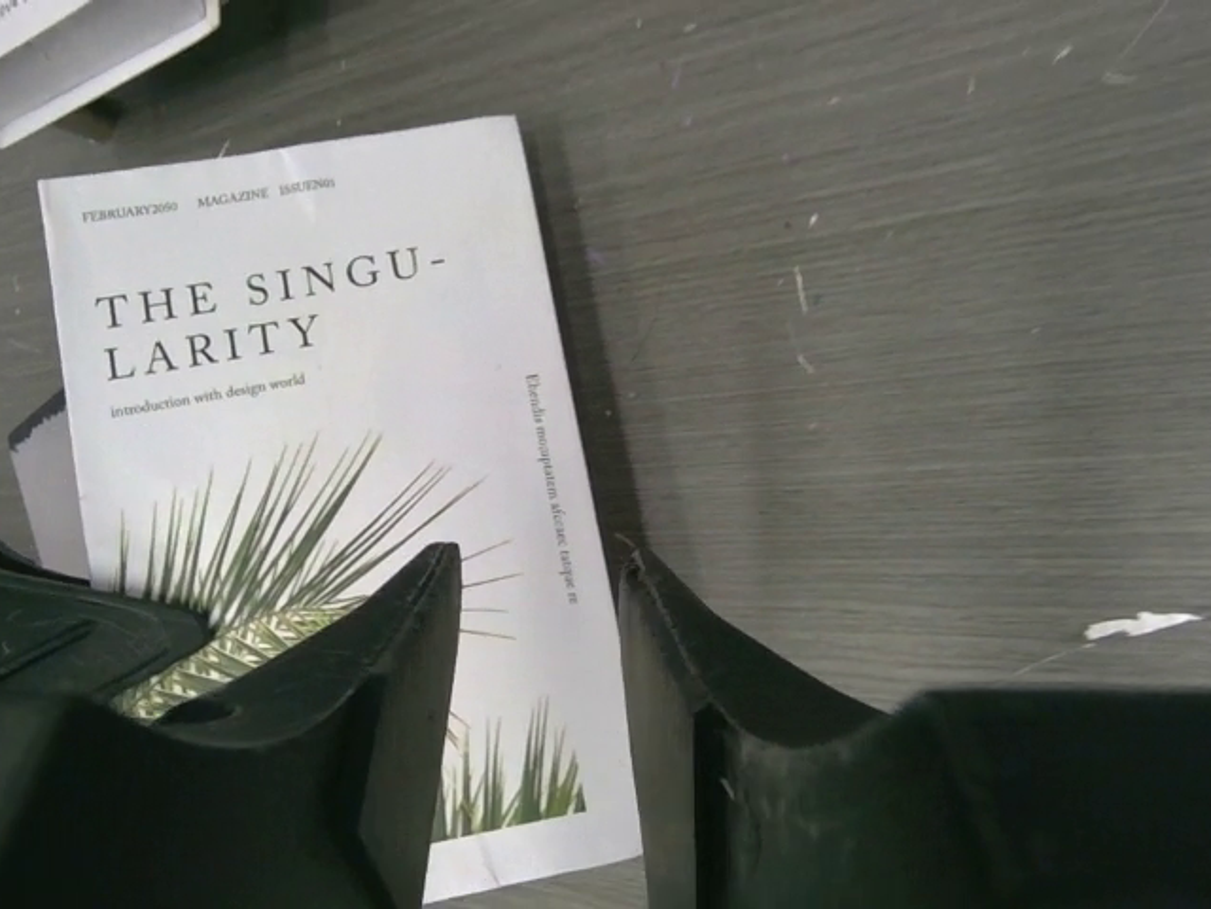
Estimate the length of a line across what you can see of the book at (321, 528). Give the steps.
Physical span ≈ 17.2 cm
Opposite edges: (88, 561), (589, 491)
Span in pixels = √((589 - 88)² + (561 - 491)²) = 506 px
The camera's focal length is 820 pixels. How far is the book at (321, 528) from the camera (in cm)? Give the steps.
Distance from the camera = focal length × physical span / span in pixels = 820 × 17.2 / 506 = 27.9 cm
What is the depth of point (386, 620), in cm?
10.5
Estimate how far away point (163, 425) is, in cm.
28.4
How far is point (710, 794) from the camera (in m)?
0.07
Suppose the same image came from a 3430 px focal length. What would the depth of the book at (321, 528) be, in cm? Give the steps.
Distance from the camera = focal length × physical span / span in pixels = 3430 × 17.2 / 506 = 116.6 cm
